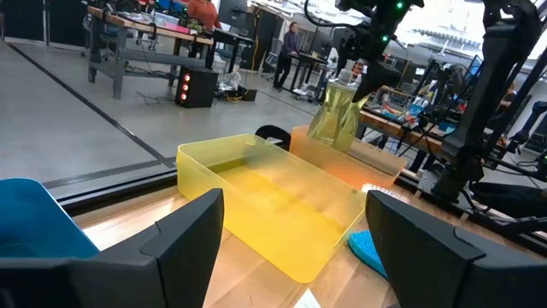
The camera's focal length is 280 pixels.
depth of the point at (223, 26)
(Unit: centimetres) 366.2 cm.
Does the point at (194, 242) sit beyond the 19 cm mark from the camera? No.
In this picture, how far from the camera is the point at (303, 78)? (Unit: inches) 193.1 in.
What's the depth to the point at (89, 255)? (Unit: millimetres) 205 mm.
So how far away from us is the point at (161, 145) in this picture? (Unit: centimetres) 232.6 cm.
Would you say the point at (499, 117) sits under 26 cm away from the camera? No.
